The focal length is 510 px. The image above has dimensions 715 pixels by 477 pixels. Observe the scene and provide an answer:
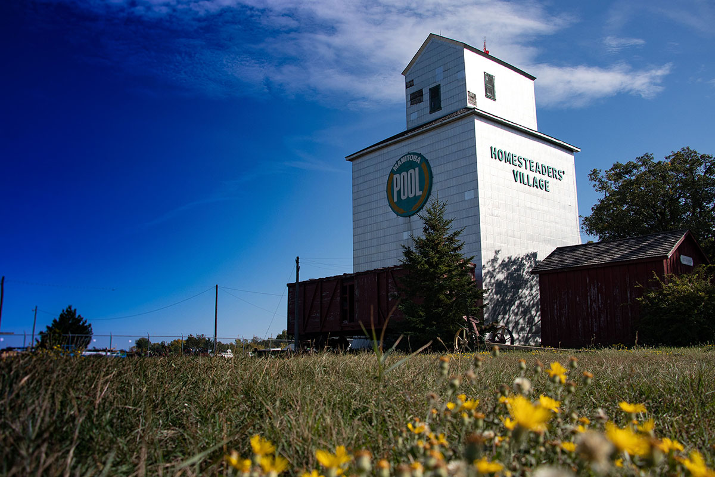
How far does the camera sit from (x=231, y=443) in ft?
9.30

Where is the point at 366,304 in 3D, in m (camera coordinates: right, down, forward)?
(0.33, 2.55, 19.61)

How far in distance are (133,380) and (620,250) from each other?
18888 mm

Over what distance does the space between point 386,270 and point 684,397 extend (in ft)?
50.3

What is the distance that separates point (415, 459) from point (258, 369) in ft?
9.34

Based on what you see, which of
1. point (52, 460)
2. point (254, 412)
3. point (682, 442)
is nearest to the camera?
point (52, 460)

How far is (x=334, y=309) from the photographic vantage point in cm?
2092

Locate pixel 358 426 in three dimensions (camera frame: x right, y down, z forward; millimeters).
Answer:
(9, 1128, 3037)

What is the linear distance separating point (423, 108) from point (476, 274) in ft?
30.9

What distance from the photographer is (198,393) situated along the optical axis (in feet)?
12.5

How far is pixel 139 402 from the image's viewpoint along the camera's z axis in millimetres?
3334

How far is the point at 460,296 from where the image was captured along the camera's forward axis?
56.9 ft

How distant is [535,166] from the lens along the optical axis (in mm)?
24062

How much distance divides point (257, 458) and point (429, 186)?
73.6 ft

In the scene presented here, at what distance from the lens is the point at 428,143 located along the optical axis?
77.9 feet

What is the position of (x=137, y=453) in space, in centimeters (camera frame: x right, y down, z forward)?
(-111, 108, 255)

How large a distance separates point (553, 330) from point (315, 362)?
16437mm

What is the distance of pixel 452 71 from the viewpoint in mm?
24125

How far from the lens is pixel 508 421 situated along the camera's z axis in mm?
1780

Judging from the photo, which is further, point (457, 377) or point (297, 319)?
point (297, 319)

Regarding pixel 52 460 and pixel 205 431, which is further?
pixel 205 431

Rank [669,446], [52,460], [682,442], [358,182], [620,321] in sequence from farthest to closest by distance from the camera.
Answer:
[358,182], [620,321], [682,442], [52,460], [669,446]

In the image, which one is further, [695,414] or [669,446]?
[695,414]
